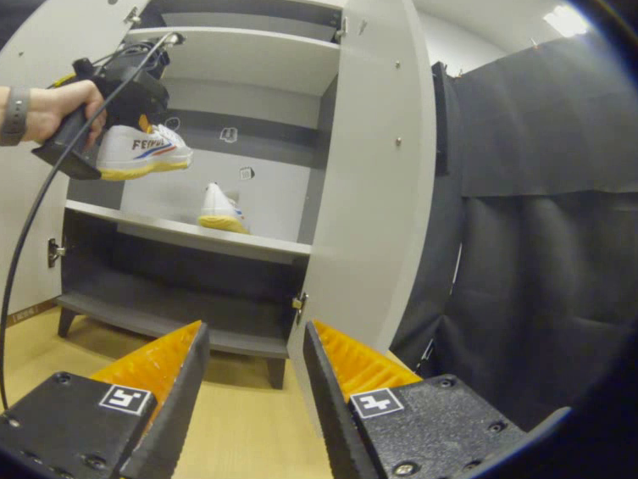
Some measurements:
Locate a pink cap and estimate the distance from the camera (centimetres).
Can't see any pink cap.

What's the straight distance from point (353, 106) over to the open cabinet at pixel (246, 61) (centimetres)?
Around 36.0 centimetres.

